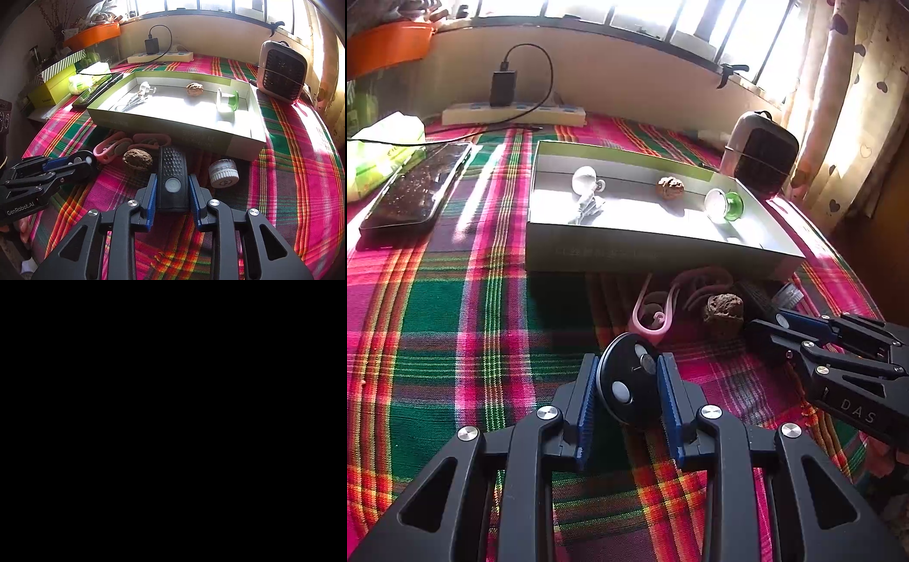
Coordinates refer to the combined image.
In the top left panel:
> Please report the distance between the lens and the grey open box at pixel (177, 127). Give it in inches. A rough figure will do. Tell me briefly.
Around 5 inches.
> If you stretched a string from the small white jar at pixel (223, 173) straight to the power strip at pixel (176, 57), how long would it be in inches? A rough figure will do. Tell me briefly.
That's roughly 17 inches.
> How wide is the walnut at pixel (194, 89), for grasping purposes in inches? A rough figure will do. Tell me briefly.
1 inch wide.
